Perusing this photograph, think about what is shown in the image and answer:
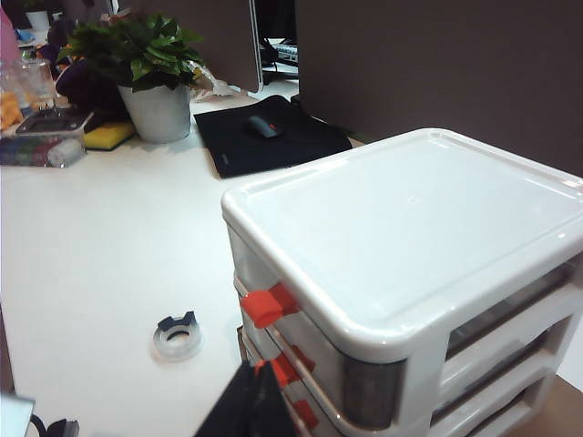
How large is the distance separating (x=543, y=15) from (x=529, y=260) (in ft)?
1.550

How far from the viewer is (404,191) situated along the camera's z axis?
218mm

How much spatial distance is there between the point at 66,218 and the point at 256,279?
59.0 cm

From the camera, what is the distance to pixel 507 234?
182 mm

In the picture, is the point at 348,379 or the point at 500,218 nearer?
the point at 348,379

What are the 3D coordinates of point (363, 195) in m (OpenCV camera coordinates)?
(0.035, -0.011, 0.216)

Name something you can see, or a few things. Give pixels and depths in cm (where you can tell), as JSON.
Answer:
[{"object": "white worktop", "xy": [99, 246], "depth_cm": 61.4}, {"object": "clear tape roll", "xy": [177, 340]}]

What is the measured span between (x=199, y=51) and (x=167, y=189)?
670 millimetres

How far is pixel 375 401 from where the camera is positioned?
156 millimetres

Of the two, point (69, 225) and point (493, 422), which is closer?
point (493, 422)

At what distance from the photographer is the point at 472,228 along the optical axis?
0.187 meters

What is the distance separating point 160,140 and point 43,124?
25.8cm

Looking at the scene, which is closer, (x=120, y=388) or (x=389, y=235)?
(x=389, y=235)

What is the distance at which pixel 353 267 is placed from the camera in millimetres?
168

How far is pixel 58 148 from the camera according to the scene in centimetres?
83.5

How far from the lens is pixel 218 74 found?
1.242 meters

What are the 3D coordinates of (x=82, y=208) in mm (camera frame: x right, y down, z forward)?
(-366, -16, 711)

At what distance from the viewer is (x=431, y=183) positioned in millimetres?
223
